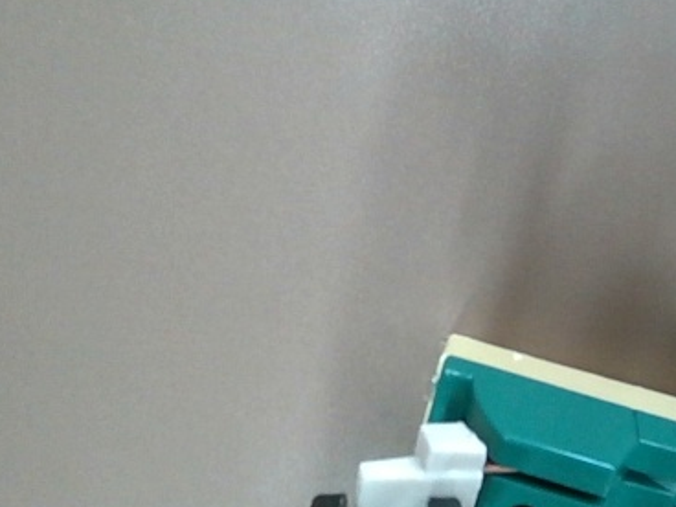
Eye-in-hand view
**Report the depth value at pixel (22, 340).**
23.8 cm

**Which one is more distant from the lens: pixel (304, 463) or pixel (566, 280)?**
pixel (304, 463)

**What's the range from the camera to pixel (452, 67)?**
18.0 cm

**What depth does the camera see pixel (278, 131) at?**
19.7 cm

**How far does pixel (379, 443) lie from the point of view of this shot?**
21.2 cm

